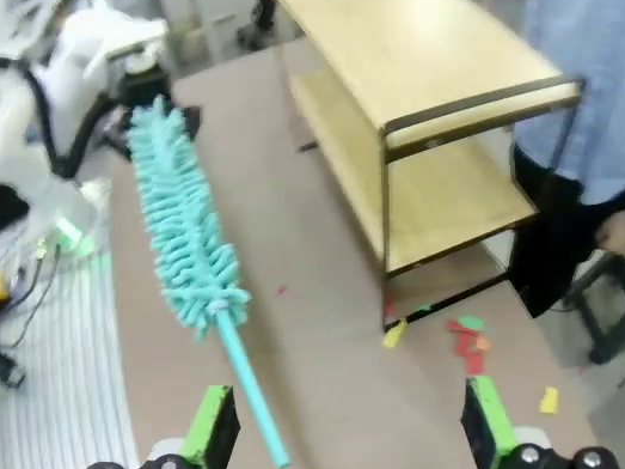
1. How far away from the viewer does the spot at pixel (132,56) sit?
1) 26.2 centimeters 2) 6.9 centimeters 3) 51.2 centimeters 4) 13.4 centimeters
3)
2. In terms of depth, which comes first from the camera: the spot at pixel (133,414) or the spot at pixel (620,296)?
1) the spot at pixel (620,296) 2) the spot at pixel (133,414)
2)
3. What's the z-distance of the spot at pixel (368,300) from the camera?
1) 29.0 centimeters 2) 61.8 centimeters
2)
